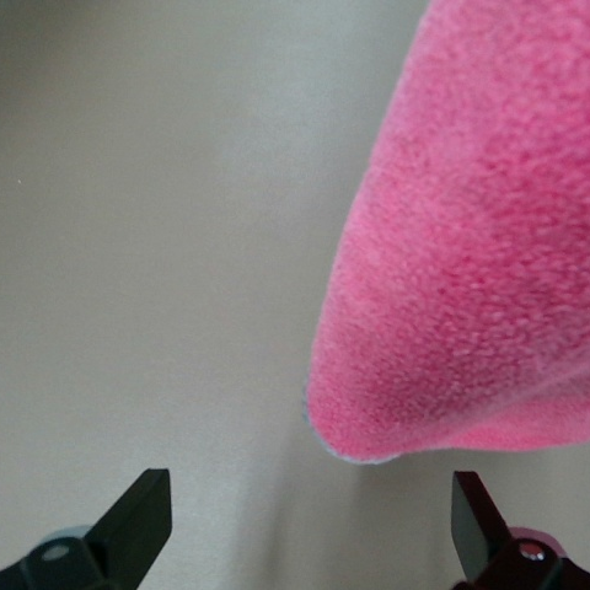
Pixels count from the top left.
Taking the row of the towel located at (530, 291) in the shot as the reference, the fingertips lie below it.
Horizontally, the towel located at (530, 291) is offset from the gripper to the right.
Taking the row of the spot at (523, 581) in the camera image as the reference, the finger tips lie above it.
